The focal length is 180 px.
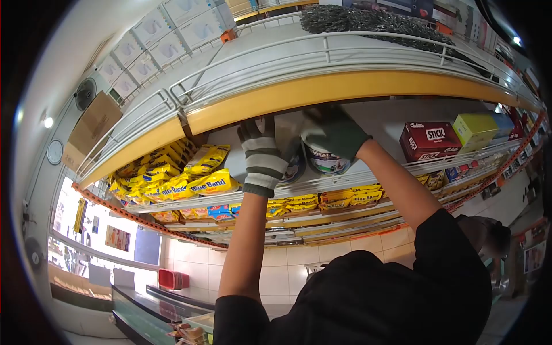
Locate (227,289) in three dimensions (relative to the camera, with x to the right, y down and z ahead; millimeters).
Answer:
(-116, 227, 290)

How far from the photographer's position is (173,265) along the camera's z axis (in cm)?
223.8

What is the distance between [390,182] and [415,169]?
0.805 feet

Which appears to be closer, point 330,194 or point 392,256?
point 330,194

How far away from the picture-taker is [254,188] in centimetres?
37.3

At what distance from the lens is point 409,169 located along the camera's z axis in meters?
0.485

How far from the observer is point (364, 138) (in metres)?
0.373

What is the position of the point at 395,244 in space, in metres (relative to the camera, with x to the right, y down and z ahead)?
(1.338, 0.824, 1.714)

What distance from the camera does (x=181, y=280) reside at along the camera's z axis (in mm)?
1898

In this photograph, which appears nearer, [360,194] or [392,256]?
[360,194]

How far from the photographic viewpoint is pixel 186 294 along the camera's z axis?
1836mm

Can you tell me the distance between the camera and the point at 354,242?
6.384 feet

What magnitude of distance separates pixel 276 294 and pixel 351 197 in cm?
157.7

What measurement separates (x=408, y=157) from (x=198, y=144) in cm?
86.0

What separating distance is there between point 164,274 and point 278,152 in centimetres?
267.6

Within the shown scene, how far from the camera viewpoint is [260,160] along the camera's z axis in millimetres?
394

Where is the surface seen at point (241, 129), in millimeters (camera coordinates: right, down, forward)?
(-104, -113, 405)

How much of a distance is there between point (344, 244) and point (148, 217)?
2.016 meters

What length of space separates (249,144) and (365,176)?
35.7 cm

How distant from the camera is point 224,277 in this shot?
1.001ft
